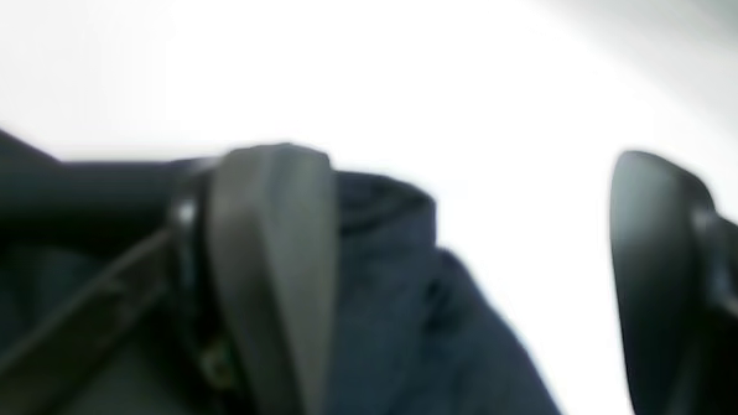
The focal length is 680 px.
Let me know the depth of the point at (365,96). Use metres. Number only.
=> 0.270
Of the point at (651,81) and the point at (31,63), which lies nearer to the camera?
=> point at (31,63)
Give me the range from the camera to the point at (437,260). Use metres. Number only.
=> 0.238
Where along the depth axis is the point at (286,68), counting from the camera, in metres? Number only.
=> 0.267
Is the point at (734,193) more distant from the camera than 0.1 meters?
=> Yes.
